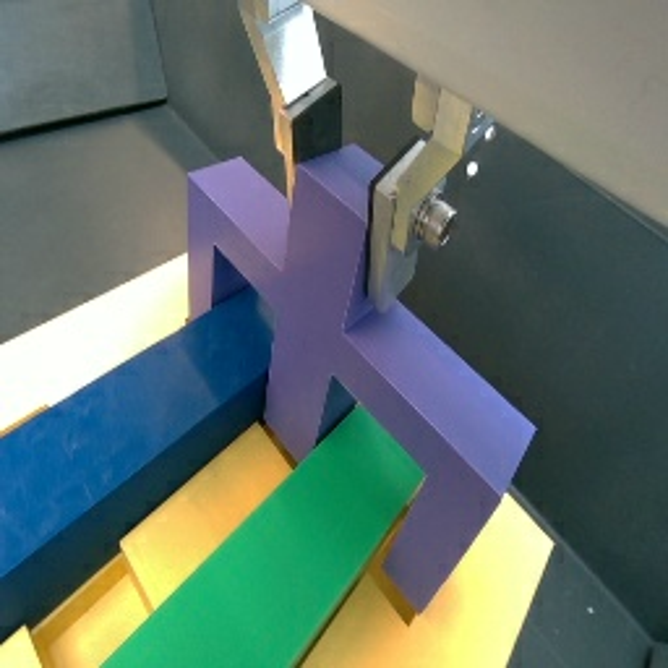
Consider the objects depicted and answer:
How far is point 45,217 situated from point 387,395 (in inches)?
12.26

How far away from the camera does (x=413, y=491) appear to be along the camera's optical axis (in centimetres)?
16.6

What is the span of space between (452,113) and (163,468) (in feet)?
0.451

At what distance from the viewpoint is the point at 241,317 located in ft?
0.643

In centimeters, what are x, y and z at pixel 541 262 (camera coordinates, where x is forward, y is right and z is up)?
(24.9, 13.2, 3.3)

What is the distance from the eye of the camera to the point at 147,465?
150mm

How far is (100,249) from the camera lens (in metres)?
0.311

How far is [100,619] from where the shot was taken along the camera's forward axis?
163 millimetres

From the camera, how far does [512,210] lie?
10.00 inches

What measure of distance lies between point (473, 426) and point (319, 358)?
56 mm

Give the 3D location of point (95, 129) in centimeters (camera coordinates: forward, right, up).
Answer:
(39.0, -22.3, 14.8)

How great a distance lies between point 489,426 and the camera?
0.422ft

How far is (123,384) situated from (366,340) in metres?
0.099

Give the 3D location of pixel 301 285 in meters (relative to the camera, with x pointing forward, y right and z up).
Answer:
(0.145, -0.009, 0.013)

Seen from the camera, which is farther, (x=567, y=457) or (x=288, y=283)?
(x=567, y=457)

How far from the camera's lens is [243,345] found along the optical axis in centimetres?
18.7

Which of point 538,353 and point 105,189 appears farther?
point 105,189

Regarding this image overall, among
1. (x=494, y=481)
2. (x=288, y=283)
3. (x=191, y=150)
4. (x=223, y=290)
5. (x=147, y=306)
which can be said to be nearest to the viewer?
(x=494, y=481)

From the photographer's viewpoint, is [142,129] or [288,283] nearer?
[288,283]

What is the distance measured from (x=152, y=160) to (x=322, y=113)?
0.311 meters

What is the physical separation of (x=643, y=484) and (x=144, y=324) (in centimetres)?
28.8

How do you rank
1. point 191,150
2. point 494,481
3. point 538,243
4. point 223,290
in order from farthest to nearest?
1. point 191,150
2. point 538,243
3. point 223,290
4. point 494,481

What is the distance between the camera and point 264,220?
0.169 metres
